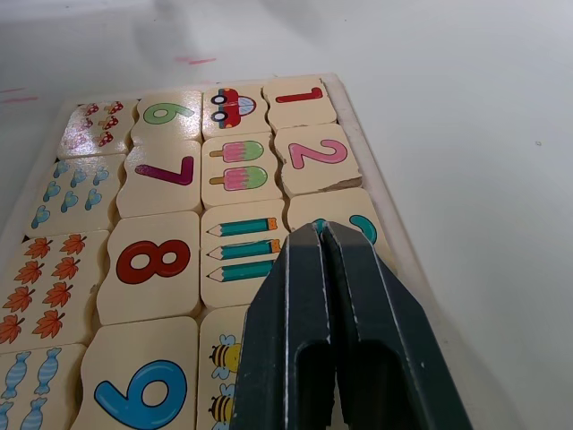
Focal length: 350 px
<question>Guess how far the spot at pixel (79, 257) is from the lens.
A) 10.6 centimetres B) 19.1 centimetres</question>
<answer>A</answer>
<question>Where along the depth axis is the spot at pixel (55, 167), counting from the camera?
A) 6.8 centimetres B) 26.1 centimetres C) 13.3 centimetres</question>
<answer>C</answer>
<question>The spot at pixel (79, 257) and the spot at pixel (99, 349): distance?
A) 1.9 centimetres B) 3.2 centimetres</question>
<answer>B</answer>
<question>Depth to the spot at pixel (69, 397), please.
A) 12.9 centimetres B) 32.8 centimetres C) 8.1 centimetres D) 20.6 centimetres</question>
<answer>C</answer>
<question>How far does the camera sit from the spot at pixel (383, 194)?
A) 19.0 centimetres B) 12.1 centimetres</question>
<answer>B</answer>
<question>Compute the depth of the spot at pixel (403, 204) in camera coordinates.
A) 12.0 centimetres B) 7.6 centimetres</question>
<answer>A</answer>
